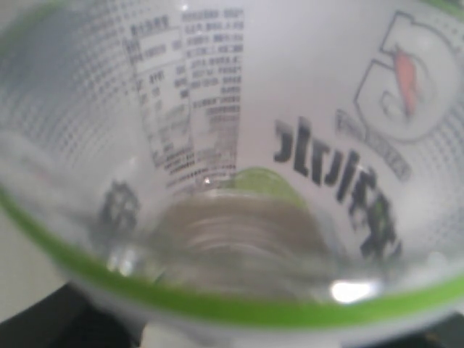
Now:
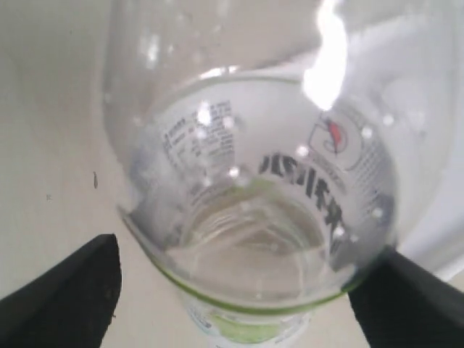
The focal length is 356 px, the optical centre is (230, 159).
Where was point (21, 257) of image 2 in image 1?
out of view
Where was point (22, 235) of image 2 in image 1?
out of view
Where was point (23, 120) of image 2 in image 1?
out of view
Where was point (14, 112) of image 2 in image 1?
out of view
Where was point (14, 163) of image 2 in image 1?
out of view
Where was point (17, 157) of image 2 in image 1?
out of view
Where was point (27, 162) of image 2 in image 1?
out of view
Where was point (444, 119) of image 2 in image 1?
out of view
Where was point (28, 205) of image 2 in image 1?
out of view
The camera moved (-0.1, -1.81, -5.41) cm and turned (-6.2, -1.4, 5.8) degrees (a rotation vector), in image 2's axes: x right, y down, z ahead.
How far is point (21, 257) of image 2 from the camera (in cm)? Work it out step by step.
Match in image 1: out of view, so can't triangulate
Depth by eye ≈ 23.9 cm
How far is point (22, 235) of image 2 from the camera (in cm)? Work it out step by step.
Match in image 1: out of view, so can't triangulate
Depth by eye ≈ 24.7 cm
